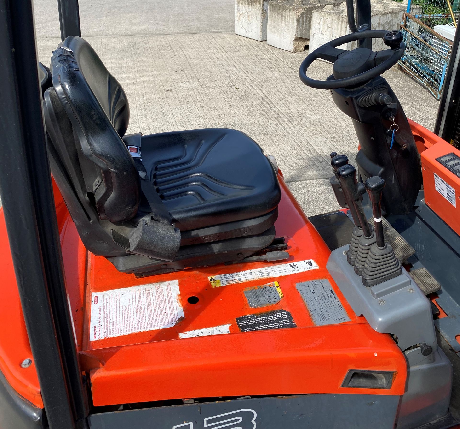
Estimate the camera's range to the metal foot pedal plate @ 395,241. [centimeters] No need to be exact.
204
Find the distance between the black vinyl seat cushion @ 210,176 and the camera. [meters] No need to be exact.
2.08
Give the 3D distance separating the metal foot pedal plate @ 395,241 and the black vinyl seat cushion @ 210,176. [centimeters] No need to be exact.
57
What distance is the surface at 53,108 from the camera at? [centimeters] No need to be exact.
166
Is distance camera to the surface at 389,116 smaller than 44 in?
no
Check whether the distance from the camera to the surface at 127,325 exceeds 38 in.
yes
